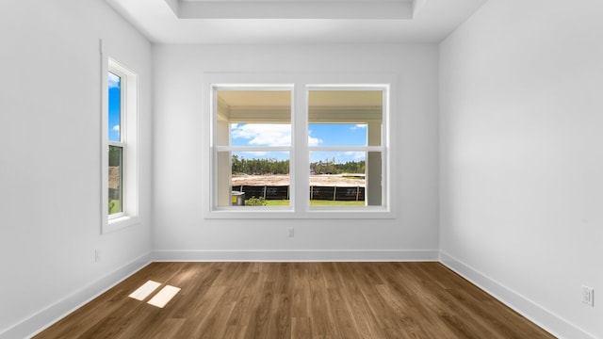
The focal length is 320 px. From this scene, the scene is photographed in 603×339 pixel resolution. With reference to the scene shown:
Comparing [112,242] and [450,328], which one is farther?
[112,242]

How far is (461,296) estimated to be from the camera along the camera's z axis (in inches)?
115

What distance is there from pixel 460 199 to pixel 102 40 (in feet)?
13.0

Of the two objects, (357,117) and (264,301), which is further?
(357,117)

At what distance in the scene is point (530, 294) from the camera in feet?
8.25

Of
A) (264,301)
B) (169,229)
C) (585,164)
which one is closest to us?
(585,164)

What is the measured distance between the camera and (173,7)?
325 centimetres

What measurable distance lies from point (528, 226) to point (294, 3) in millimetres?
2994

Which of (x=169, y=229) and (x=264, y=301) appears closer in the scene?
(x=264, y=301)

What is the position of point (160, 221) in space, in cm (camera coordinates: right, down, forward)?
(-177, 66, 405)

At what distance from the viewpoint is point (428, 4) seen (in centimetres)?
310

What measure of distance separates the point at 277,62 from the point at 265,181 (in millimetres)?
1527

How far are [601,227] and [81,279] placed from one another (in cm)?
381

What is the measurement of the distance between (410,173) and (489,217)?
3.84 ft

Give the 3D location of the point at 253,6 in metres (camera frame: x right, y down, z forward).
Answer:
(-0.50, -1.72, 3.38)

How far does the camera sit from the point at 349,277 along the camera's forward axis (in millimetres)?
3422

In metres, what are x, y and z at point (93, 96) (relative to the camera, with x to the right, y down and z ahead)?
(-1.87, -0.66, 2.90)

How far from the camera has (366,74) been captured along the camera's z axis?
4.05 meters

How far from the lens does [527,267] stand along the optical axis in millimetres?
2559

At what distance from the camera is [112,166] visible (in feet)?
11.2

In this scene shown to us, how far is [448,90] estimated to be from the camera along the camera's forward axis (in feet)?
12.5

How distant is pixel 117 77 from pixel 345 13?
2.56 metres

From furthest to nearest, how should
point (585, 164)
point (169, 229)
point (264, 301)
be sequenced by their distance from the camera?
point (169, 229), point (264, 301), point (585, 164)
